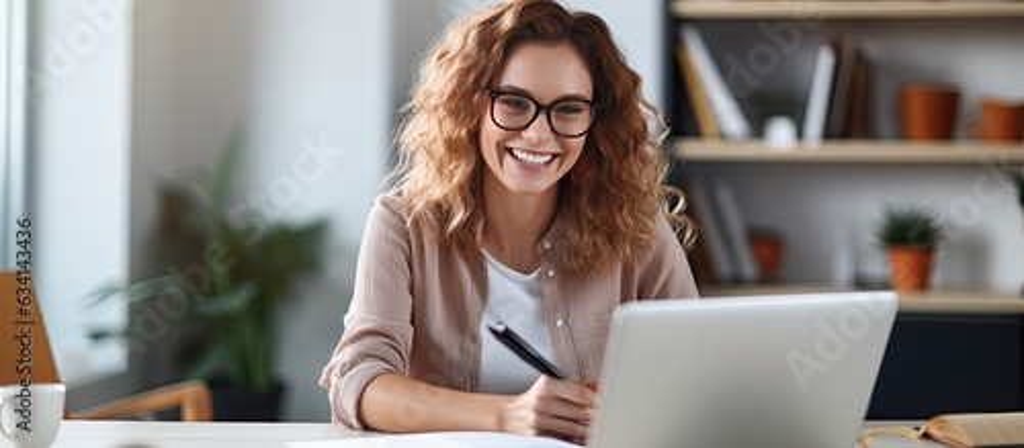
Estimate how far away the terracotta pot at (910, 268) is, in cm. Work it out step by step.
Endpoints: (910, 245), (910, 292)
Actual span ~ 11.9 cm
Span in pixels = 292 - 245 = 47 px
Focal length ~ 1530 px
Distance from the camera = focal length * actual span / span in pixels = 1530 * 11.9 / 47 = 387.4 cm
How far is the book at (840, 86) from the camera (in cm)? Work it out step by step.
Endpoints: (845, 34), (838, 138)
Actual span ~ 26.5 cm
Span in pixels = sqrt((845 - 838)**2 + (138 - 34)**2) = 104 px
Distance from the camera = focal length * actual span / span in pixels = 1530 * 26.5 / 104 = 389.9 cm
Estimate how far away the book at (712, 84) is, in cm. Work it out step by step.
Endpoints: (681, 25), (742, 140)
Actual span ~ 33.4 cm
Span in pixels = sqrt((742 - 681)**2 + (140 - 25)**2) = 130 px
Distance from the camera = focal length * actual span / span in pixels = 1530 * 33.4 / 130 = 393.1 cm
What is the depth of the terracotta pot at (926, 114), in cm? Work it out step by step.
Endpoints: (899, 111), (957, 111)
Actual span ~ 14.6 cm
Span in pixels = 957 - 899 = 58 px
Distance from the camera = focal length * actual span / span in pixels = 1530 * 14.6 / 58 = 385.1 cm
